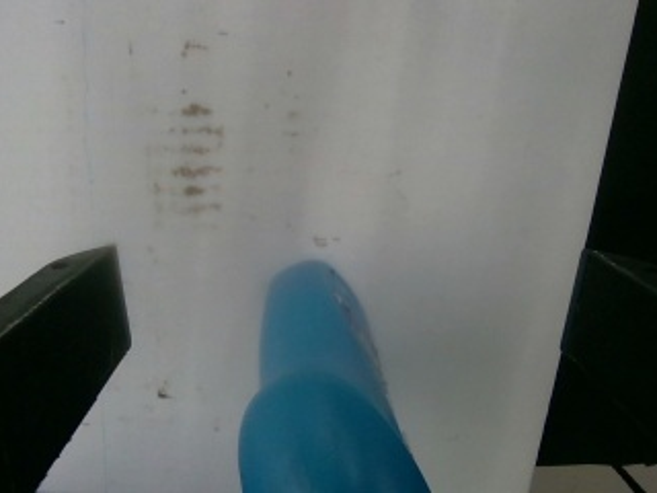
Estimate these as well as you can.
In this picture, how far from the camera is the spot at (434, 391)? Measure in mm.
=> 298 mm.
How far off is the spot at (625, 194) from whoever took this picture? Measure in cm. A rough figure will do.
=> It's 35 cm away.
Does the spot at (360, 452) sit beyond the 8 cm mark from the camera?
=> Yes
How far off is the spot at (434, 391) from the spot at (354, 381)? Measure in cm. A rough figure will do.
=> Around 18 cm, point to point.
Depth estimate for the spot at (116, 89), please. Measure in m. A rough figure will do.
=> Somewhere near 0.24 m.
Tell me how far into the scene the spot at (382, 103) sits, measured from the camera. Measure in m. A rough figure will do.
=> Close to 0.26 m.
